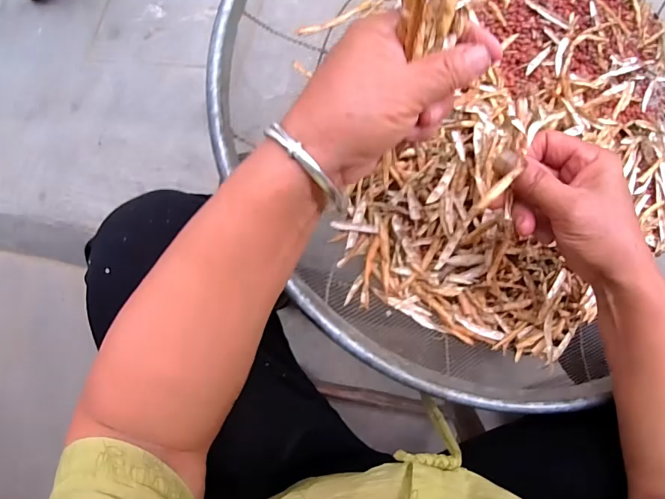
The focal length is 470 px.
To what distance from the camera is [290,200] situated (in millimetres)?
217

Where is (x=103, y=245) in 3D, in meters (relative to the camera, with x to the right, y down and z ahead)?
(-0.155, -0.008, 0.287)

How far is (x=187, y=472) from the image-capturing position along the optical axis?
25.4cm

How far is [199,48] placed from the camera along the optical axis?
70.3cm

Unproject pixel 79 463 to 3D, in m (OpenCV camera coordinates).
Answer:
(-0.144, 0.108, 0.207)

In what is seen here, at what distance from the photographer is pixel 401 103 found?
0.205m

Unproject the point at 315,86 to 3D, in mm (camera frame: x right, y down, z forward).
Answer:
(-10, -76, 207)

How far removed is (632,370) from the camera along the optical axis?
0.252m

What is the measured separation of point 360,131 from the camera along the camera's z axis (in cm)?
20.4

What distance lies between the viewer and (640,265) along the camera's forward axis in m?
0.237

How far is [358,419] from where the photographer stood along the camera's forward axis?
2.610ft

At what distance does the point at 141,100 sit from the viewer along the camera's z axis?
0.704m
